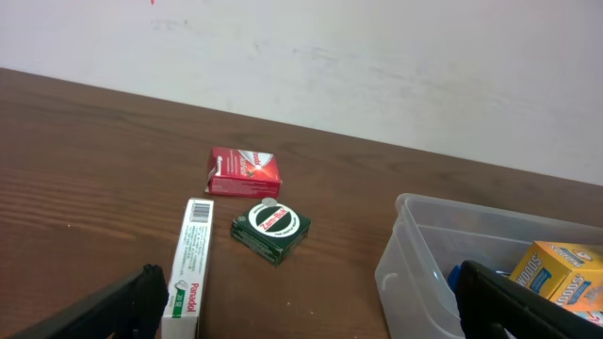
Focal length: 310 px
Prompt: Tool tip moves 60 millimetres along its heading. Still short of the yellow box located at (x=558, y=271) afterwards? Reply YES or NO.
Response: YES

Prompt: How far away is the red box located at (x=243, y=172) from the hand's fingertips? Give it in mm.
Response: 299 millimetres

Prompt: Are your fingers closer to the white Panadol box located at (x=189, y=267) or the dark green box located at (x=270, y=229)?
Response: the white Panadol box

Prompt: Do we move right or left to line up with the yellow box located at (x=558, y=271)?
Response: right

